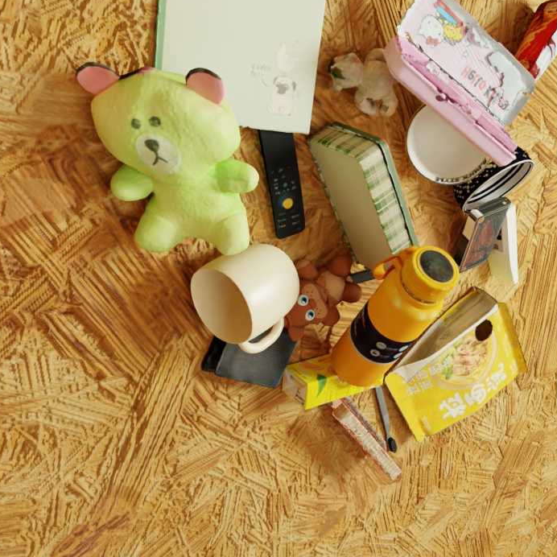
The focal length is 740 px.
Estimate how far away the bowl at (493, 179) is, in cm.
105.5
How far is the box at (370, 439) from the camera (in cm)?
107.2
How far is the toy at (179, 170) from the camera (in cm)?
72.8
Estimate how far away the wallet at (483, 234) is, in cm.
110.6
